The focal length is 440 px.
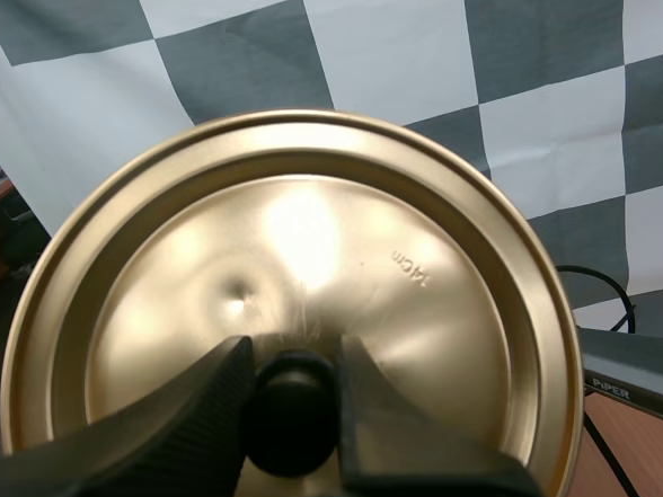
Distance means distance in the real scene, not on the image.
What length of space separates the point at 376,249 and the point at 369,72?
0.379m

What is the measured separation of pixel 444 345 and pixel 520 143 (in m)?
0.436

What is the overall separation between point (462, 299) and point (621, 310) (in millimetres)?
582

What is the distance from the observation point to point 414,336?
14.5 centimetres

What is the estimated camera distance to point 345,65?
0.471 m

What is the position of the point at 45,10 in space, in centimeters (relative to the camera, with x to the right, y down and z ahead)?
(-28.3, -23.6, 43.4)

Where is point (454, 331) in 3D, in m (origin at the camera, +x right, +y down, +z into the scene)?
(0.041, 0.028, 0.147)

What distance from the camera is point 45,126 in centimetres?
48.3

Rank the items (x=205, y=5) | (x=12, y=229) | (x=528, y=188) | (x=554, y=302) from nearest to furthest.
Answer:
(x=554, y=302), (x=205, y=5), (x=528, y=188), (x=12, y=229)

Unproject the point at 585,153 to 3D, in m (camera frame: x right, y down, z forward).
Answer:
(0.303, -0.113, 0.510)

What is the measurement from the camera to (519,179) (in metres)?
0.527

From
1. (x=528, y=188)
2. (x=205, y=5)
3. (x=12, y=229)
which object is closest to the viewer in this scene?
(x=205, y=5)

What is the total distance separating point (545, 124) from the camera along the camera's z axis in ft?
1.630

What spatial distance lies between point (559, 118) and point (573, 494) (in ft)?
1.400

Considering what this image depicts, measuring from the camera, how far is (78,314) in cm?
14.4

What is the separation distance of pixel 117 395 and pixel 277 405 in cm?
6.6

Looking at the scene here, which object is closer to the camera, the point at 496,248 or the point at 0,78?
the point at 496,248

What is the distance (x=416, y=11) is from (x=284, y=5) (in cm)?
13.6

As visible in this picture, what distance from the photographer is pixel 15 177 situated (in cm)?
48.6

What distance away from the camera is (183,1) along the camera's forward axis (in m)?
0.440

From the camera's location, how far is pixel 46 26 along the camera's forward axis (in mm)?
440

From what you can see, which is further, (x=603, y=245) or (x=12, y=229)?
(x=12, y=229)
